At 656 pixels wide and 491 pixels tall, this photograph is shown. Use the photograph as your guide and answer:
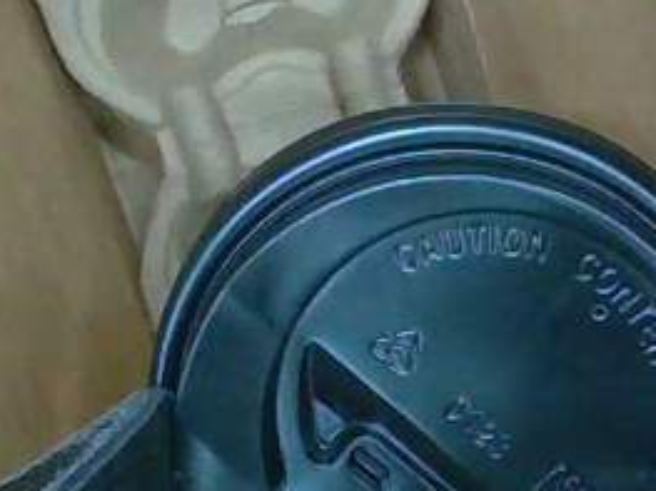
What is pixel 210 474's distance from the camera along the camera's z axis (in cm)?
14.4

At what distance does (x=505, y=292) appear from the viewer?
0.14 m

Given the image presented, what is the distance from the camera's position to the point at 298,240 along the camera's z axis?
0.451ft

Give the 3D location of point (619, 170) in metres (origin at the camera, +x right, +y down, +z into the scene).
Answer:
(0.037, -0.010, 0.133)

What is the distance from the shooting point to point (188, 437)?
0.14 m

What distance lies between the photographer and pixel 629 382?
13.6cm

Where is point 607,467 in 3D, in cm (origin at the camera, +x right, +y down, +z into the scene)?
(2.8, 2.3, 10.6)

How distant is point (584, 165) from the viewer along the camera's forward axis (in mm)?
133

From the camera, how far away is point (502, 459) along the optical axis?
13.9 cm

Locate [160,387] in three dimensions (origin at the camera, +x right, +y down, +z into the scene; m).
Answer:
(-0.021, 0.018, 0.141)

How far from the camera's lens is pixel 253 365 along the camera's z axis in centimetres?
14.1

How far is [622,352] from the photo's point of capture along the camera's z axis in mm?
135

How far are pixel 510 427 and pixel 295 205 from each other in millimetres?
40
